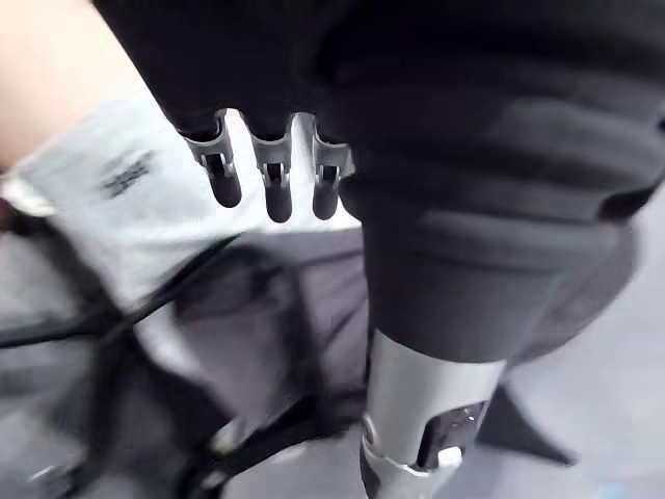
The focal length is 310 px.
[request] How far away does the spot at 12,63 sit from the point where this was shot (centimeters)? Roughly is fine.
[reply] The camera is 24 centimeters from the spot at 12,63.
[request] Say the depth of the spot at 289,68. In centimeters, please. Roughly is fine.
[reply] Maybe 7 centimeters.
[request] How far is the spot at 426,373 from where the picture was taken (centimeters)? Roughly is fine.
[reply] It's 7 centimeters away.
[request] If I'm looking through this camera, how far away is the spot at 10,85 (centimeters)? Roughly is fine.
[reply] It's about 25 centimeters away.
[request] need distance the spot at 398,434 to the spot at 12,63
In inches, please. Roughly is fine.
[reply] It's about 15 inches.
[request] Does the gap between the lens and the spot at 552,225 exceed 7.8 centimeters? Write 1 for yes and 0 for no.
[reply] 0
